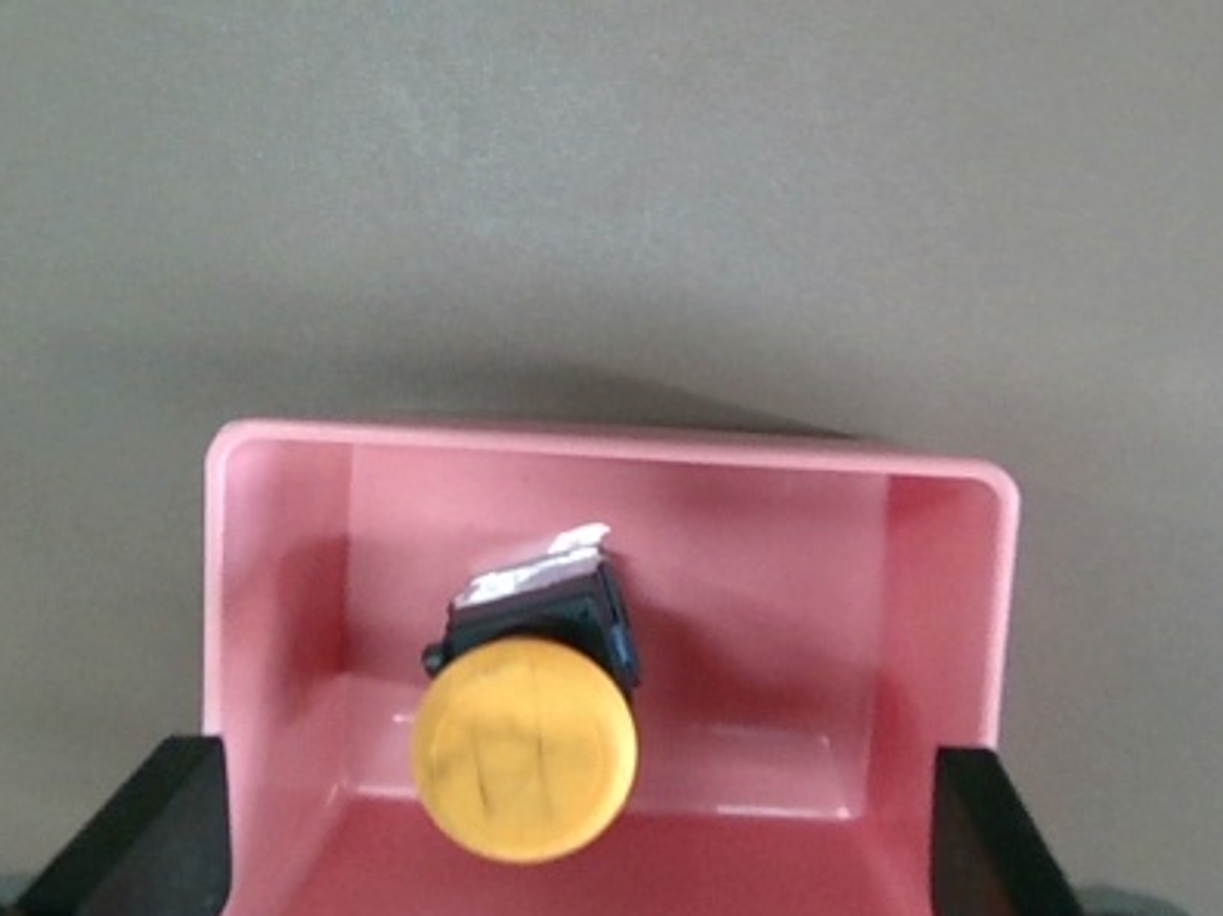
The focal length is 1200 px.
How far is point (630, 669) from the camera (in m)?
0.25
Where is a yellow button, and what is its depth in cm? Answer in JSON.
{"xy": [521, 728], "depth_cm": 20.3}
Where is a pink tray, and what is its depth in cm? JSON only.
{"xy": [818, 583], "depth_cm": 28.3}
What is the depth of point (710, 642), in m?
0.28
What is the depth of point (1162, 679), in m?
0.29
